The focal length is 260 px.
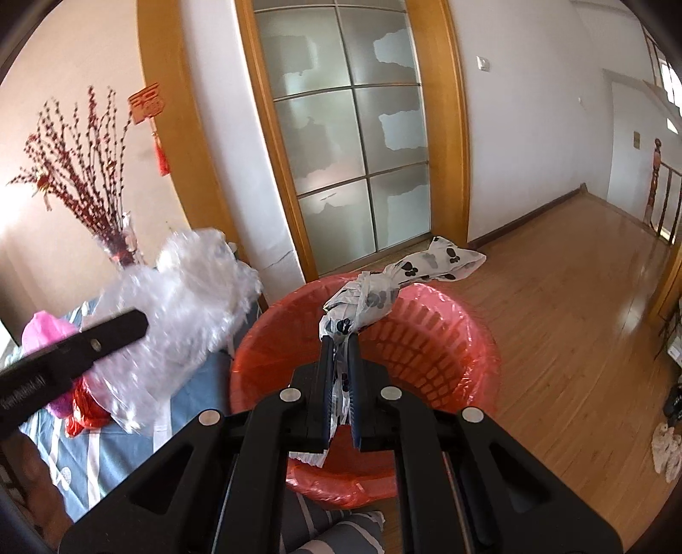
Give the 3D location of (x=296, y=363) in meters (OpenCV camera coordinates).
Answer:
(-0.060, 0.119, 0.347)

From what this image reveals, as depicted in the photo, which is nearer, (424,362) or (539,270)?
(424,362)

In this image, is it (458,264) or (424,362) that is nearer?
(458,264)

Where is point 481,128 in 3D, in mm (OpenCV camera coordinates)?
(799, -844, 1159)

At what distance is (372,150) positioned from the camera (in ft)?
4.297

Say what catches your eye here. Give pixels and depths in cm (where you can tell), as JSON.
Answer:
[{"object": "clear bag", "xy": [183, 311]}, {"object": "red basket", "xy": [448, 341], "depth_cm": 31.0}, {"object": "spotted bag", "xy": [384, 290], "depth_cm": 11.7}]

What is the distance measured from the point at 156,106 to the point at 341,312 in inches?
18.63

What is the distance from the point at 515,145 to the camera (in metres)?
1.329

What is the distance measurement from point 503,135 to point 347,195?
1.097 metres

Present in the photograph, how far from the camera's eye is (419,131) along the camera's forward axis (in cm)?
135.4

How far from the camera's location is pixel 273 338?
0.319 m

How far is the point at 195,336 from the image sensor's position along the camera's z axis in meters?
0.148

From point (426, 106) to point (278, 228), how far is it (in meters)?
1.116

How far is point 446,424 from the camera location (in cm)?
6.8

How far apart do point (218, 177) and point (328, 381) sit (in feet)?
3.063

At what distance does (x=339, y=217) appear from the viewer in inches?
56.89

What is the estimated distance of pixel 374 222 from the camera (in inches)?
61.28

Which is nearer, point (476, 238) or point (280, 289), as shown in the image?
point (280, 289)
